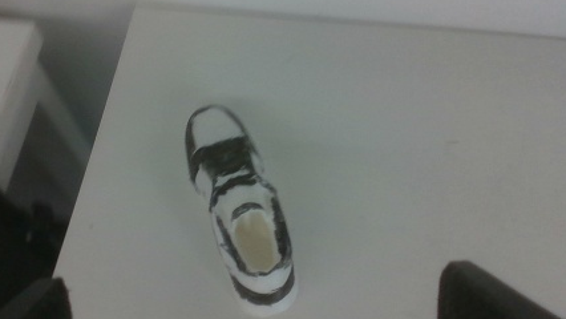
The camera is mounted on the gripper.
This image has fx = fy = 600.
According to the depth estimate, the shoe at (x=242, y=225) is 39.6cm from the camera.
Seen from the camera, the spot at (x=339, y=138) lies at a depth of 50.9cm.
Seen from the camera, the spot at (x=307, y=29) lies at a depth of 56.9cm.
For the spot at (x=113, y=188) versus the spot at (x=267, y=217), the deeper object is the spot at (x=113, y=188).
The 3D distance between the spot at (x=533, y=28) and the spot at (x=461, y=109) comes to 10.5cm.
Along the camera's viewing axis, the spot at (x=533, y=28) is 55.2cm out.
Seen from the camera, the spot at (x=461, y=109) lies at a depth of 52.5cm.
